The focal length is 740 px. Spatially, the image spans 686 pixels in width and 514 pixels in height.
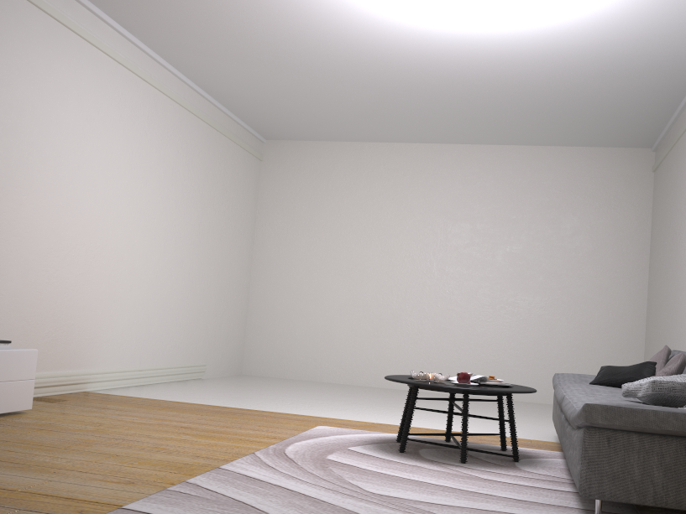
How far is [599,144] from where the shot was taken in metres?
9.10

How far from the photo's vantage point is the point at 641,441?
3.00m

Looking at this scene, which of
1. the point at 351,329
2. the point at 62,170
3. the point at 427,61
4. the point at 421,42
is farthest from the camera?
the point at 351,329

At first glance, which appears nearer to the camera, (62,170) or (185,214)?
(62,170)

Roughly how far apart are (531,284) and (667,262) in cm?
186

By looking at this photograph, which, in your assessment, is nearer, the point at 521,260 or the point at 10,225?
the point at 10,225

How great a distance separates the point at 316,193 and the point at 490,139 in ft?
7.87

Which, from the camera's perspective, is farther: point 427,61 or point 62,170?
point 427,61

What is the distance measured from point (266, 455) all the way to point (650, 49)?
4.59 m

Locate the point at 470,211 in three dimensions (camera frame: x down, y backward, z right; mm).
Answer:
(-578, -9500, 1631)

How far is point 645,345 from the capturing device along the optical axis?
346 inches

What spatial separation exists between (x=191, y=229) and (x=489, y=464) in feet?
16.5

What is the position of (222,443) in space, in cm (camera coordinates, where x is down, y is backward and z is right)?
(109, -431, -70)

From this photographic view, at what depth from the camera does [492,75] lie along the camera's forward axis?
7.03 meters

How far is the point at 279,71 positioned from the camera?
293 inches

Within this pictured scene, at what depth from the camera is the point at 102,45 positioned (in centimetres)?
640

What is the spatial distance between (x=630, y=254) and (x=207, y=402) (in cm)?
548

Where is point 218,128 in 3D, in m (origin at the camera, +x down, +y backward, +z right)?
(-1.50, -8.79, -1.45)

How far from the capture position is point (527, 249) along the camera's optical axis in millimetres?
9278

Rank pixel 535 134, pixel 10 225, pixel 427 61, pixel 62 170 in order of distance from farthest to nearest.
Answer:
pixel 535 134
pixel 427 61
pixel 62 170
pixel 10 225

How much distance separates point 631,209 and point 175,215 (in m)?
5.41

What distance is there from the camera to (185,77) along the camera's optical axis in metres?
7.84

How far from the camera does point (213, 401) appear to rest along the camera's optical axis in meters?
6.54
